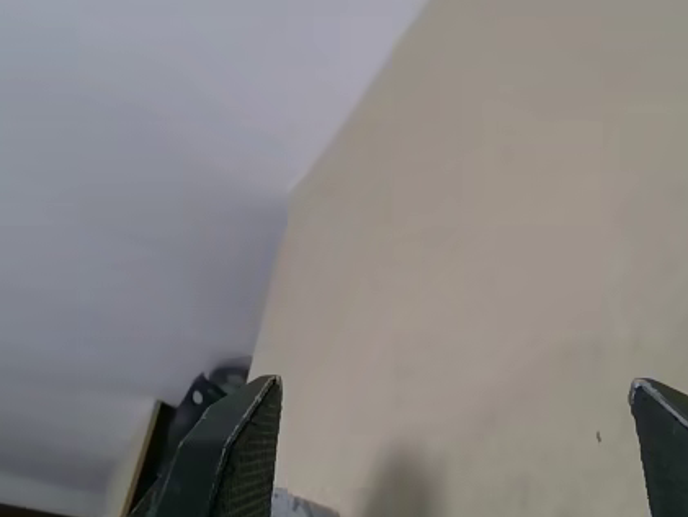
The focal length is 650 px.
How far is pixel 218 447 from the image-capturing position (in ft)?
0.262

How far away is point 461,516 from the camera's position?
0.259 meters

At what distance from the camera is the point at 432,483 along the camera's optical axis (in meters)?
0.287

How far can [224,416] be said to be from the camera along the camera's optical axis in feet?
0.295

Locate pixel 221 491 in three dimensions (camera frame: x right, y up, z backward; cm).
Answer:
(-1.4, -2.7, -7.4)

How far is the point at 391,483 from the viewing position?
0.317m

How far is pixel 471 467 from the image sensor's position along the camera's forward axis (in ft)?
0.876

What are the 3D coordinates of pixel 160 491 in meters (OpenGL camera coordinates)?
(-0.021, -0.027, -0.074)

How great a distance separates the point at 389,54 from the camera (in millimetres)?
662

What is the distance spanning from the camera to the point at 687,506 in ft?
0.264

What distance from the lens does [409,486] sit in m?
0.302
